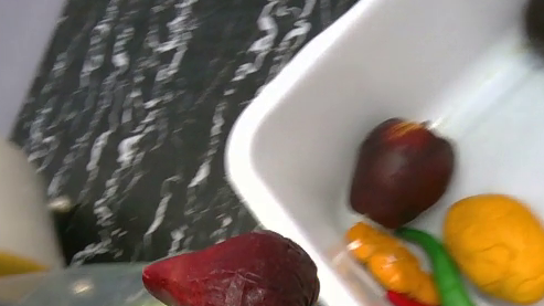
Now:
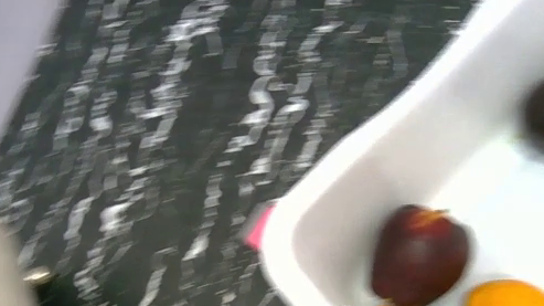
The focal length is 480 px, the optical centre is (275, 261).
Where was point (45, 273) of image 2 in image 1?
[65, 201]
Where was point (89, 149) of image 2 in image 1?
[109, 85]
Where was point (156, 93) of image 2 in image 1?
[172, 26]
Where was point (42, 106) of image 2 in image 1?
[70, 46]
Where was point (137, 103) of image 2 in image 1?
[153, 37]
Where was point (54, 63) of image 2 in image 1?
[81, 3]
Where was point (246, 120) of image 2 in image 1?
[253, 48]
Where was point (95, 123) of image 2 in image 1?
[116, 59]
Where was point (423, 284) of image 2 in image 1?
[400, 198]
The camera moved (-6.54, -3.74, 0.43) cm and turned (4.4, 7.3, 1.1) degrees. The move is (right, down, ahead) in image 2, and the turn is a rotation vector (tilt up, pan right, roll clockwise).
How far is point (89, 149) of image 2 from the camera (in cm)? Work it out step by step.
Match in image 1: (109, 85)
Lens distortion: small
With the camera's turn undone = (109, 85) rotated by (-4.4, -7.3, -1.1) degrees = (39, 121)
Shift in x = 39 - 89 = -50 px
Pixels from centre = 39 - 275 = -236 px
Depth = (focal length × move right - pixels from centre × move ahead) / shift = (480 × (-6.54) - (-236) × 0.43) / (-50) = (-3139.2 - (-101.48)) / (-50) = -3037.72 / (-50) = 60.8 cm
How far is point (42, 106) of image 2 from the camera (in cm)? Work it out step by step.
Match in image 1: (70, 46)
Lens distortion: small
With the camera's turn undone = (70, 46) rotated by (-4.4, -7.3, -1.1) degrees = (-3, 81)
Shift in x = -3 - 42 = -45 px
Pixels from centre = -3 - 275 = -278 px
Depth = (focal length × move right - pixels from centre × move ahead) / shift = (480 × (-6.54) - (-278) × 0.43) / (-45) = (-3139.2 - (-119.54)) / (-45) = -3019.66 / (-45) = 67.1 cm
